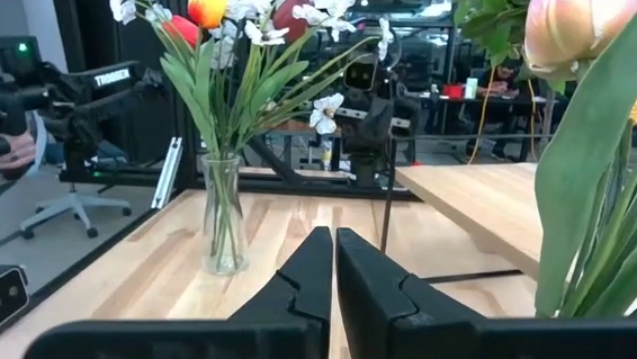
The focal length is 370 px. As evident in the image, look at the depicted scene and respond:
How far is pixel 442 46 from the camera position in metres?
3.792

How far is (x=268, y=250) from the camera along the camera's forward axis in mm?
505

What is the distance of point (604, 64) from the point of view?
111mm

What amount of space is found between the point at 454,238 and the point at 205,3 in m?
0.465

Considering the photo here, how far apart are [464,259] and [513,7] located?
1.048ft

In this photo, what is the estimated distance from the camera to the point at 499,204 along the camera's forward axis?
0.293 metres

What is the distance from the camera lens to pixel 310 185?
73.2 centimetres

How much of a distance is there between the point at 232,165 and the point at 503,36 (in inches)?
14.10

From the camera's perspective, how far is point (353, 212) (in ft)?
2.151

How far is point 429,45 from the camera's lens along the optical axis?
3.814 m

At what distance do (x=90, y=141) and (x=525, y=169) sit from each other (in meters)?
0.777

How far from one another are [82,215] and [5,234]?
0.460 metres

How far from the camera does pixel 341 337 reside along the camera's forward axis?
0.350 metres

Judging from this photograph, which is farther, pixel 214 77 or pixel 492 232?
pixel 214 77

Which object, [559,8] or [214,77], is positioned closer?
[559,8]

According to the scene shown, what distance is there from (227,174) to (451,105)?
395.7 cm

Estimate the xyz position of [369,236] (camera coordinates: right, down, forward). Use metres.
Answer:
(0.077, 0.088, 0.561)

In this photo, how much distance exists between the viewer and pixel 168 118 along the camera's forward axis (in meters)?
0.705

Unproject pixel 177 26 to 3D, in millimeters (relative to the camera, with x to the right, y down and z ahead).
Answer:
(-143, -154, 366)

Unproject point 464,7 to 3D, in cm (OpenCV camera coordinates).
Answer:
(19.4, -23.0, 49.6)

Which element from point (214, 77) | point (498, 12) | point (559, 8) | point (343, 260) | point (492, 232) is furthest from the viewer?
point (498, 12)

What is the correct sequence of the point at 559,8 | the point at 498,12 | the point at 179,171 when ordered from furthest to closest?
the point at 179,171, the point at 498,12, the point at 559,8

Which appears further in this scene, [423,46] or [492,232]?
[423,46]
